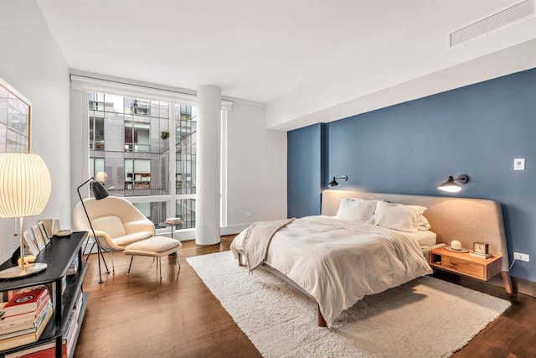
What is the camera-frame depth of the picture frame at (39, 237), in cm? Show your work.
Edge pixels: (34, 225), (43, 248)
Actual size across the line of sight ≈ 19.1 cm
Size in the image = √((43 - 34)² + (248 - 225)²) = 25 px
Focal length ≈ 250 px
Depth = focal length · actual size / size in the image = 250 · 19.1 / 25 = 191.0 cm
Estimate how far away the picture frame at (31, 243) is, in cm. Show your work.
Edge pixels: (24, 231), (36, 256)
Actual size across the line of sight ≈ 18.9 cm
Size in the image = √((36 - 24)² + (256 - 231)²) = 28 px
Depth = focal length · actual size / size in the image = 250 · 18.9 / 28 = 168.8 cm
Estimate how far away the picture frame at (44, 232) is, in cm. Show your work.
Edge pixels: (39, 221), (48, 242)
Actual size across the line of sight ≈ 19.0 cm
Size in the image = √((48 - 39)² + (242 - 221)²) = 23 px
Depth = focal length · actual size / size in the image = 250 · 19.0 / 23 = 206.5 cm
